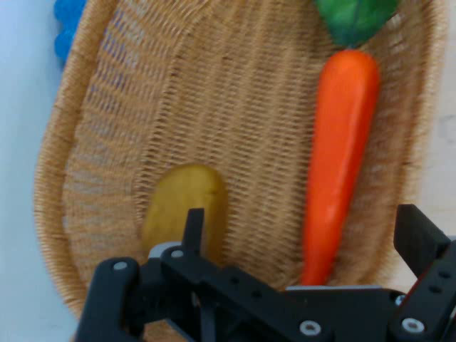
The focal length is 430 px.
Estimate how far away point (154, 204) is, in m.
0.313
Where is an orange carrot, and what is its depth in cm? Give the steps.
Pixel: (341, 153)
Edge pixels: (309, 164), (359, 171)
Apparent span = √((359 - 309)² + (171 - 164)²) = 50 px
Actual span ≈ 3.5 cm
Distance from the camera = focal length · actual span / apparent span = 430 · 3.5 / 50 = 30.1 cm
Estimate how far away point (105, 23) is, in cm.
35.7
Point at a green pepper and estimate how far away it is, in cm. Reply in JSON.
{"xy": [354, 16], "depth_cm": 30.5}
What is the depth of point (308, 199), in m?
0.305
